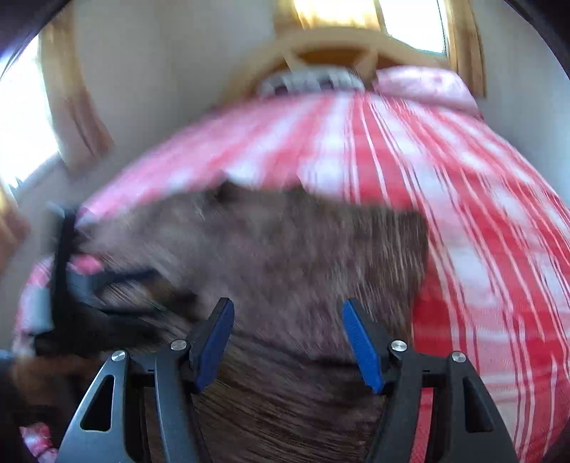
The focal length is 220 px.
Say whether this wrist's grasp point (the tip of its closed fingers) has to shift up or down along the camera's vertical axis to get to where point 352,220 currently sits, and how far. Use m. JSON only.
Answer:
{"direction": "up", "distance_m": 0.061}

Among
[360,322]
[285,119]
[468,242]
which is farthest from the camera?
[285,119]

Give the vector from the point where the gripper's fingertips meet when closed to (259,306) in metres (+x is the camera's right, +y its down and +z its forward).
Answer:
(-0.023, 0.013, 0.042)

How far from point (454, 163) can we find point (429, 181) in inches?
5.21

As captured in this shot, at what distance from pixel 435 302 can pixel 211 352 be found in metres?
0.168

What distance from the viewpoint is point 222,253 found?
0.747 ft

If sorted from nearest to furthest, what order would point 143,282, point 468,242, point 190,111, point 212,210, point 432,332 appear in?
point 432,332, point 468,242, point 143,282, point 212,210, point 190,111

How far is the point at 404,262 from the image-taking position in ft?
0.545

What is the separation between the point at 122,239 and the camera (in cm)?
31.6

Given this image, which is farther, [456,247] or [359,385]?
[456,247]

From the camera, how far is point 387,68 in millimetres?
965

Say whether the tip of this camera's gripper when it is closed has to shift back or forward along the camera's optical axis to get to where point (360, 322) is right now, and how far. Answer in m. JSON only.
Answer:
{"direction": "back", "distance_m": 0.042}

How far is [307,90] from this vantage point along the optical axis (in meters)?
1.029

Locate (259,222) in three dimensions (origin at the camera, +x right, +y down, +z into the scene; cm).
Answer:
(-3.4, -2.7, 26.3)

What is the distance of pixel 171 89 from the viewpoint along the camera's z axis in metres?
1.466

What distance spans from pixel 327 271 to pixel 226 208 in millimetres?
187

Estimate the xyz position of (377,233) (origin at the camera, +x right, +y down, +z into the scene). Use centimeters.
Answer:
(8.5, -1.0, 19.7)

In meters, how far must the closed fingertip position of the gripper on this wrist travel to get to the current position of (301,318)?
0.031

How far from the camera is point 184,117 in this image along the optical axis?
68.03 inches

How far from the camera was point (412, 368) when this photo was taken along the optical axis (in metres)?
0.056

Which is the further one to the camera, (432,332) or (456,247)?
(456,247)

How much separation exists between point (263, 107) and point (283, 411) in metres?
1.296

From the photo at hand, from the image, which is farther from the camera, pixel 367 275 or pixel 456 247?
pixel 456 247

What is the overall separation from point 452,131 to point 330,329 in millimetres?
720

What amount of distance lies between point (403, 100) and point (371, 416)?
3.765ft

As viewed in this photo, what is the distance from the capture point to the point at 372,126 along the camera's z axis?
0.510 m

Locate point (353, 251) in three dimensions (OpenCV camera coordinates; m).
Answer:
(0.058, 0.007, 0.187)
